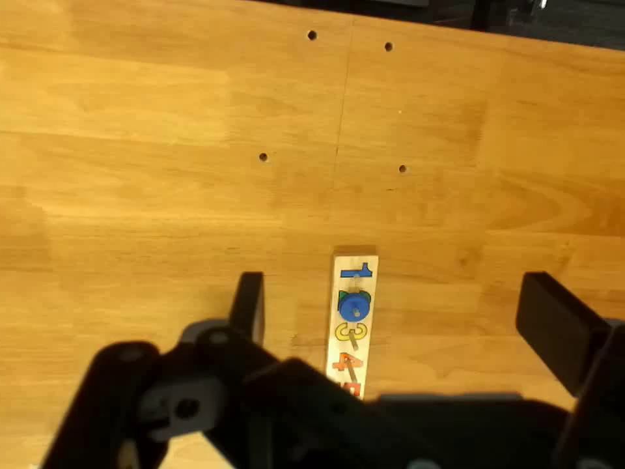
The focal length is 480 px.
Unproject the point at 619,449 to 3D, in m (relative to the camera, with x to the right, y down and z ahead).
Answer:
(0.047, 0.033, 0.073)

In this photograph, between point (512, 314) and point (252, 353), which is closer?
point (252, 353)

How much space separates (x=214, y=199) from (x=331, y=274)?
0.17 metres

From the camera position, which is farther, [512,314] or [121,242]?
[512,314]

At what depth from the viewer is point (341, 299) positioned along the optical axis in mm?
587

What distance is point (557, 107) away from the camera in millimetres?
551

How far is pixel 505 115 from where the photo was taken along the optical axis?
1.787ft

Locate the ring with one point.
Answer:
[353, 307]

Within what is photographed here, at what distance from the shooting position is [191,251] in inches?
21.48

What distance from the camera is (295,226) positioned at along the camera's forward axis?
1.813 ft

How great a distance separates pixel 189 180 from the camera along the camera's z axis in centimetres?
51.8

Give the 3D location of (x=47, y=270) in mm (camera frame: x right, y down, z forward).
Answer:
(-295, 40, 530)

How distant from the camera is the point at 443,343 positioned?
639 millimetres

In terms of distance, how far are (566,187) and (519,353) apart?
23.6cm

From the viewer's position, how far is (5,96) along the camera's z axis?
0.47 meters

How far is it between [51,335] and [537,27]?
1.57m

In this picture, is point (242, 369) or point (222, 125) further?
point (222, 125)

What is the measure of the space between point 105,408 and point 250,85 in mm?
447
